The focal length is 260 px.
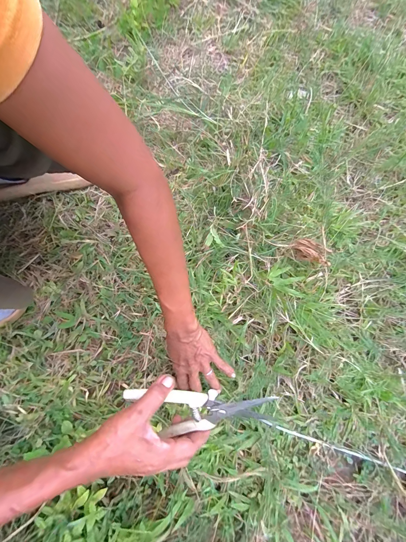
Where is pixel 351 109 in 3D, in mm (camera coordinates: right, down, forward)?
(364, -396, 637)

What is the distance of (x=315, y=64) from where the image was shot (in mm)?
651

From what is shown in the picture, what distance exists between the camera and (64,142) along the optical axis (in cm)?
20.4

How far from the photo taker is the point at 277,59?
0.668m

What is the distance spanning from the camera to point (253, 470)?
0.441 metres

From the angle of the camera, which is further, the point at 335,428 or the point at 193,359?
the point at 335,428

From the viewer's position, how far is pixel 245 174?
1.591 feet

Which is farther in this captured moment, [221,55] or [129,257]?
[221,55]

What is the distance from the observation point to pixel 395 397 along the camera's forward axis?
469mm

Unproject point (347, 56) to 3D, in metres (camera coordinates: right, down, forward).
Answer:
(0.365, -0.541, 0.653)

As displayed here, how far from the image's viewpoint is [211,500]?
441mm

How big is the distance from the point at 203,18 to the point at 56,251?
0.728 meters

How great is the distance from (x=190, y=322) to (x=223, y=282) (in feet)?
0.438

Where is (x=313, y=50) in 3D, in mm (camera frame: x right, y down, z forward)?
(284, -564, 665)

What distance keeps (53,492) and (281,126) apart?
28.97 inches

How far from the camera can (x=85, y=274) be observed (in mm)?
536

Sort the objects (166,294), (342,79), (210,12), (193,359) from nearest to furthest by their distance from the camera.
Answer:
(166,294) → (193,359) → (342,79) → (210,12)

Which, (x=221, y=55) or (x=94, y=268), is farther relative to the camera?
(x=221, y=55)

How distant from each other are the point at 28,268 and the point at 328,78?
2.743ft

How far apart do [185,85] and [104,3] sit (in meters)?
0.440

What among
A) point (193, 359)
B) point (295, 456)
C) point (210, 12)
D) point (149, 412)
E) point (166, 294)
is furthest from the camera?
point (210, 12)

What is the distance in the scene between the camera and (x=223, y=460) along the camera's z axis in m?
0.461

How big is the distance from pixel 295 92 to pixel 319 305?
52.5 centimetres
